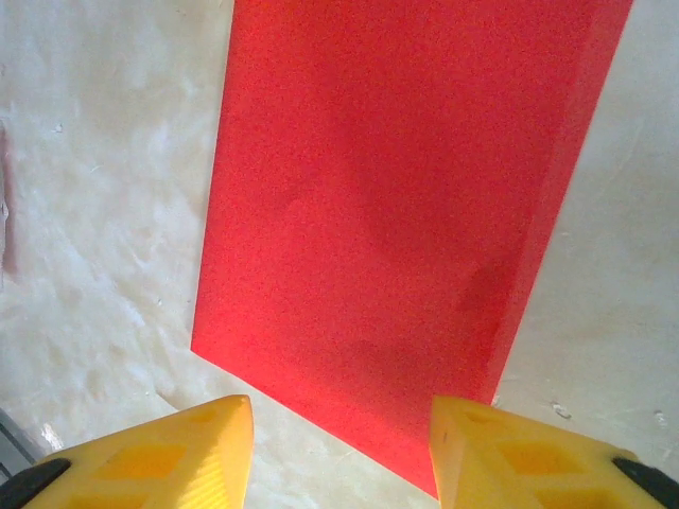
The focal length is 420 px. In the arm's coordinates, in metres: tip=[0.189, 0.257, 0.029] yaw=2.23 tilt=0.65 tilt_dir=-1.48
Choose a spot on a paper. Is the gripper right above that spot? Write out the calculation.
Paper: pixel (393, 191)
Where the gripper would land: (384, 384)
Offset right in the image ≈ 0.003 m
Offset up in the image ≈ 0.051 m
Image right, in the arm's axes = (cos(yaw), sin(yaw)) = (cos(2.23), sin(2.23)) = (-0.612, 0.790)
Image up, in the arm's axes = (-sin(yaw), cos(yaw)) = (-0.790, -0.612)
Move = offset right * image right + offset up * image up = 0.003 * (-0.612, 0.790) + 0.051 * (-0.790, -0.612) = (-0.042, -0.029) m
Target = tip + move = (0.189, 0.257) + (-0.042, -0.029) = (0.147, 0.228) m
Distance to move = sqrt((-0.042)^2 + (-0.029)^2) = 0.051 m
Lined up (within 0.02 m)? 0.051 >= 0.02, so no
